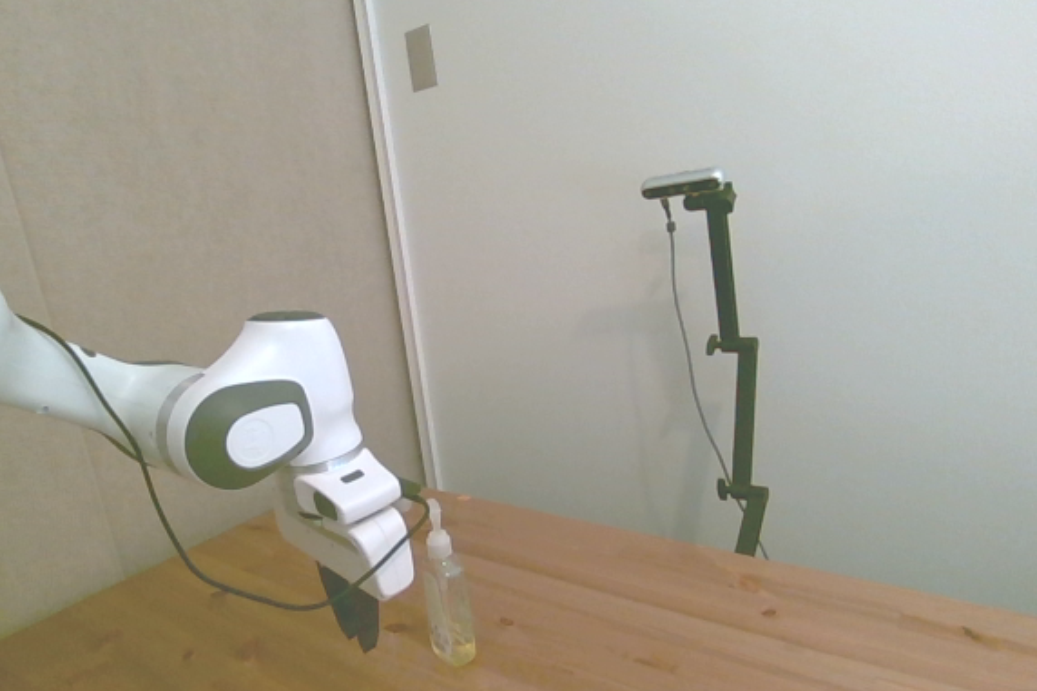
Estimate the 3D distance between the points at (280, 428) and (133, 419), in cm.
13.4
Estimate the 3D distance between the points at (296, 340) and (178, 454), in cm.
13.2
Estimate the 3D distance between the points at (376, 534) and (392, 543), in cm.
1.8
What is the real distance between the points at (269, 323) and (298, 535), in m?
0.246
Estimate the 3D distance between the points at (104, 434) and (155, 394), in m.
0.065
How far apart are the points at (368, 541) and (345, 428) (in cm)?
10.4
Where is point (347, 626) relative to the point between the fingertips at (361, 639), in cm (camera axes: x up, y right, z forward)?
1.1, -1.6, 0.7
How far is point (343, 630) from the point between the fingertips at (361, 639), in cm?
2.2
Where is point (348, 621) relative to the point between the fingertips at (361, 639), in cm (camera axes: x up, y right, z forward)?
1.6, -1.4, 0.8
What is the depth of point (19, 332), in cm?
50.9
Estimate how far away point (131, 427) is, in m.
0.607
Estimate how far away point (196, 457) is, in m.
0.546
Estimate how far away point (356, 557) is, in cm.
64.5
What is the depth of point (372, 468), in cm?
65.0
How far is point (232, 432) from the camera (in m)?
0.550
